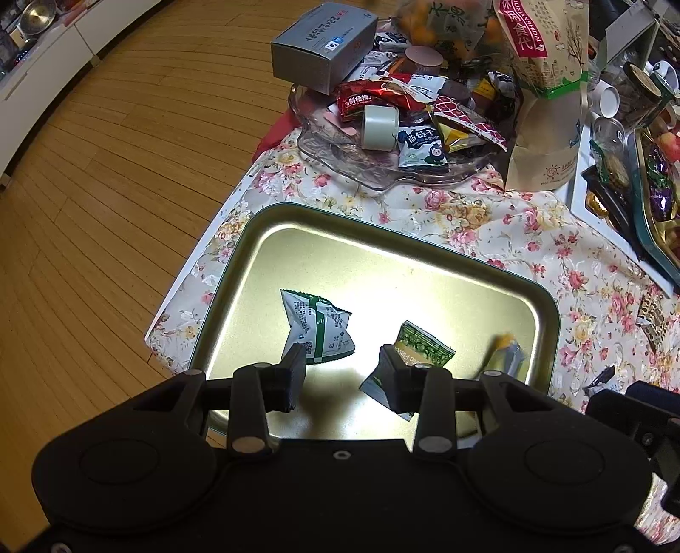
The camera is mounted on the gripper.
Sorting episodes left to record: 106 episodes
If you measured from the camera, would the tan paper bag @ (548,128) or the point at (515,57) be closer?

the point at (515,57)

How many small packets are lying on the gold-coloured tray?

There are three small packets on the tray.

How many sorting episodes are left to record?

There are 106 episodes left to record.

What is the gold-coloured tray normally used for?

Carrying or serving items

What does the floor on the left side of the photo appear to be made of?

Wooden planks

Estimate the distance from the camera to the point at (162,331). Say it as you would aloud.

twenty-eight centimetres

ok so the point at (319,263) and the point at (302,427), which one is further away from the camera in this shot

the point at (319,263)

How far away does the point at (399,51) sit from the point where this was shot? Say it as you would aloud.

thirty-six centimetres

